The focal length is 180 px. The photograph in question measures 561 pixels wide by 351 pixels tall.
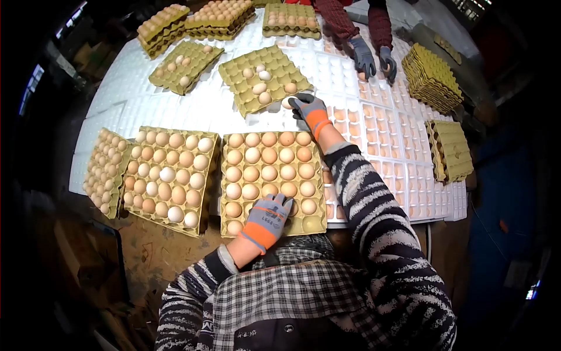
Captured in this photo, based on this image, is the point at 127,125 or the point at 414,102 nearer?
the point at 127,125

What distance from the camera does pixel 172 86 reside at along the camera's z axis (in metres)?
0.561

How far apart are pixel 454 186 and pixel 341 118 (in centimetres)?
72.9

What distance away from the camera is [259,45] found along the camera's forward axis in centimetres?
68.3

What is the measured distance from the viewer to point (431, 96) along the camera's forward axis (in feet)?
2.062

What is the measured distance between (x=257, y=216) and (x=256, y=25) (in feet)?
3.192

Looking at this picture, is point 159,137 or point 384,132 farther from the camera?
point 384,132

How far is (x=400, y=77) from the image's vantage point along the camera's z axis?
732 millimetres

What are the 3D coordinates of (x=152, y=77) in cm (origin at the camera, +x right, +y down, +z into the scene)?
(-62.1, -43.7, 55.5)

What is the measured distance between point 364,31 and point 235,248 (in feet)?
4.227

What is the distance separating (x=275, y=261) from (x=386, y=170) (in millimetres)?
531

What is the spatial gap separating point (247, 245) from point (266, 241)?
0.040 m

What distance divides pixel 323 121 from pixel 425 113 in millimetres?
732

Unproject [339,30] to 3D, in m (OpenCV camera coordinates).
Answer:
(0.215, -0.600, 0.554)

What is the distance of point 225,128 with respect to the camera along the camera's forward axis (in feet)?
1.907

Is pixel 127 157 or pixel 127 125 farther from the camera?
pixel 127 125

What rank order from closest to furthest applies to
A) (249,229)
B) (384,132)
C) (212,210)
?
(249,229)
(212,210)
(384,132)

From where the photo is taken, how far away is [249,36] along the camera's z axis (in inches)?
27.39

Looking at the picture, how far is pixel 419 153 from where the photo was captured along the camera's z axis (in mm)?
646

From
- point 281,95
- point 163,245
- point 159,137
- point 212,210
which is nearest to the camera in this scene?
point 159,137

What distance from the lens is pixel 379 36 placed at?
2.002ft

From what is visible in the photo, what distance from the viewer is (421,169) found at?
2.067ft

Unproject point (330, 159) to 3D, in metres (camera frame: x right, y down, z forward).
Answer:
(0.093, -0.031, 0.392)
